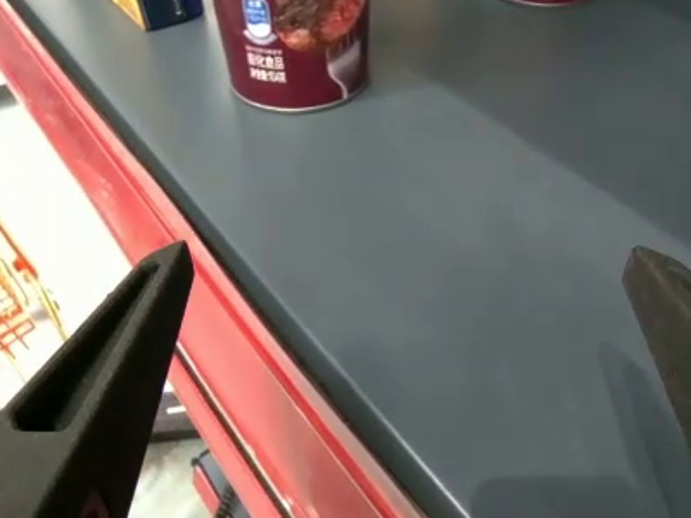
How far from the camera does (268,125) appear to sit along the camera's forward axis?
26.2 centimetres

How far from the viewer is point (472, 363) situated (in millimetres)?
170

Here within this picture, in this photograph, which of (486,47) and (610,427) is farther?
(486,47)

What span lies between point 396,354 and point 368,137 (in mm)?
116

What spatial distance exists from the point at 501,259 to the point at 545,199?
0.133ft

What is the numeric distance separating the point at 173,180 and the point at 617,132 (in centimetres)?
19.8

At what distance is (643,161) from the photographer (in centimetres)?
24.0

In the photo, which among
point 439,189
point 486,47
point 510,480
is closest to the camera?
point 510,480

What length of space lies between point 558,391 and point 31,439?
137mm

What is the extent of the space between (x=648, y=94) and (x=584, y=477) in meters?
0.214

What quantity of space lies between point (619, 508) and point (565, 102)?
19.8cm

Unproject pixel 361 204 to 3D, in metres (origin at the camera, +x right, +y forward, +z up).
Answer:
(0.007, 0.222, 0.021)

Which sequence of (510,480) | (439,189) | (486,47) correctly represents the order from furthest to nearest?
(486,47)
(439,189)
(510,480)

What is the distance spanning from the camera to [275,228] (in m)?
0.213

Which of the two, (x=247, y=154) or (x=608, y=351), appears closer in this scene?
(x=608, y=351)

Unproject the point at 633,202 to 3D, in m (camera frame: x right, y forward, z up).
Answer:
(0.116, 0.221, 0.023)

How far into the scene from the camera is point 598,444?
5.94 inches

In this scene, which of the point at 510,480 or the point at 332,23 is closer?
the point at 510,480

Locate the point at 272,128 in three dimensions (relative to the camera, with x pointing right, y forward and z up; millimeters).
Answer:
(-33, 259, 59)

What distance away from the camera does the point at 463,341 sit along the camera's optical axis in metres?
0.176

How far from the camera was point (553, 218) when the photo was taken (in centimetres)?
21.5

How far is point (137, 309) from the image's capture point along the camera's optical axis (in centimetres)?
10.2

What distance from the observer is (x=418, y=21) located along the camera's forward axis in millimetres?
335
